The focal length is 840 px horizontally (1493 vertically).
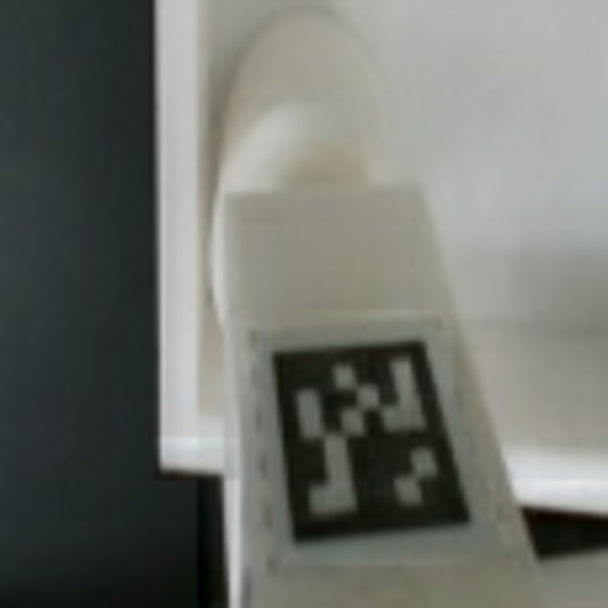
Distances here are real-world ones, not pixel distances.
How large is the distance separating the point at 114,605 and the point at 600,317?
116 millimetres

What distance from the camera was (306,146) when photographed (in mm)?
140

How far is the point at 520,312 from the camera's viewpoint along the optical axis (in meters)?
0.177

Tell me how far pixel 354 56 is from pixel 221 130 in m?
0.026

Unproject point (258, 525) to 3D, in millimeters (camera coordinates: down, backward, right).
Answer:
(14, -92, -5)

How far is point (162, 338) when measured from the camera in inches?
5.97

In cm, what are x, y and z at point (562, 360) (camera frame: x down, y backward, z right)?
(0.6, -17.4, 5.3)

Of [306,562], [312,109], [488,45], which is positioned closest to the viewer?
[306,562]

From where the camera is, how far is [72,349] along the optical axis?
181 mm

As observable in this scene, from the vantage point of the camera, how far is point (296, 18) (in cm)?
15.7

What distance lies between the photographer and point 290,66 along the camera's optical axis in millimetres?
148

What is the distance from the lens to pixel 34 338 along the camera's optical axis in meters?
0.181

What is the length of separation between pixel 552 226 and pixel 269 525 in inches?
3.89

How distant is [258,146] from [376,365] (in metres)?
0.040

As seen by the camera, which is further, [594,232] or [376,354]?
[594,232]

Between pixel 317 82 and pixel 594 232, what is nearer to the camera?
pixel 317 82

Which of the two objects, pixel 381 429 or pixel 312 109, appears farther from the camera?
pixel 312 109

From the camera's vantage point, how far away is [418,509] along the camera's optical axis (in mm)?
95

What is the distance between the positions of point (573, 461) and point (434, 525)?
0.073 metres

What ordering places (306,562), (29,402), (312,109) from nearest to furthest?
(306,562), (312,109), (29,402)

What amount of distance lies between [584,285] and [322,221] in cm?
7.6

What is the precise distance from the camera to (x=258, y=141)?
0.455 ft

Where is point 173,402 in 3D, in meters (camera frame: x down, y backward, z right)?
(0.010, -0.153, -0.024)
